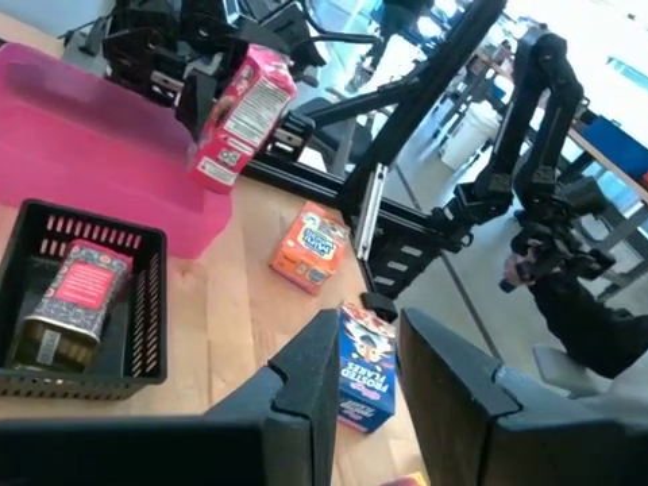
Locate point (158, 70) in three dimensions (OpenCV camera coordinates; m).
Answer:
(-0.176, -0.183, 0.464)

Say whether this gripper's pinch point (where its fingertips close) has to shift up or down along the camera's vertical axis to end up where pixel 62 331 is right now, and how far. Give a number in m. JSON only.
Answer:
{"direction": "down", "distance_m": 0.036}

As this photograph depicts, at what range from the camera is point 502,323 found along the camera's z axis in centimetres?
262.8

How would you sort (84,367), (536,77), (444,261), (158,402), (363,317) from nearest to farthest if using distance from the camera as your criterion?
(84,367), (158,402), (363,317), (536,77), (444,261)

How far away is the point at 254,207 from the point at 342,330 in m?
0.233

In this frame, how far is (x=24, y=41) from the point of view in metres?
0.575

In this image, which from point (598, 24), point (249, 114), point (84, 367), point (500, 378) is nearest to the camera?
point (500, 378)

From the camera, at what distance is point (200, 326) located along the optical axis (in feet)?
1.346

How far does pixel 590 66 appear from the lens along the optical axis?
14.462 feet

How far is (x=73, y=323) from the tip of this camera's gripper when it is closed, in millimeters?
240

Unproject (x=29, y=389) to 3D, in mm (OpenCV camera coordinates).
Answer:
(-191, 95, 280)

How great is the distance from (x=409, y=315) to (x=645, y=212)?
3.537m

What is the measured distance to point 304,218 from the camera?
564 mm

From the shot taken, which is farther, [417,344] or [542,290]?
[542,290]

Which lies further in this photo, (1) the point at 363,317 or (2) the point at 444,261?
(2) the point at 444,261

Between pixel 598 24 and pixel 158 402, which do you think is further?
pixel 598 24

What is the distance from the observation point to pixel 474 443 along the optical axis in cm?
6.3

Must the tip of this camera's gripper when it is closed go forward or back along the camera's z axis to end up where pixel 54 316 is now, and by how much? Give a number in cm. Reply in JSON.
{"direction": "forward", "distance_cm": 16.3}

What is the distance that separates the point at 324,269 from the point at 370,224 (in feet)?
0.600

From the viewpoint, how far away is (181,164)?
22.21 inches

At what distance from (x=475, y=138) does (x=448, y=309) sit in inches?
89.38

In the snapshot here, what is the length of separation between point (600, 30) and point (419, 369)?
5553 mm

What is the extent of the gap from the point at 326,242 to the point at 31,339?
0.338 meters

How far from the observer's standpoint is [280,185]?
66.9 cm

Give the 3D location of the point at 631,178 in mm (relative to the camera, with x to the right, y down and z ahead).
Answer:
(2132, -445, 2999)

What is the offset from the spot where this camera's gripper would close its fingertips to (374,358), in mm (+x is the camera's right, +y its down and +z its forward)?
(41, 98, 335)

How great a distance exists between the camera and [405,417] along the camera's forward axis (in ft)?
1.542
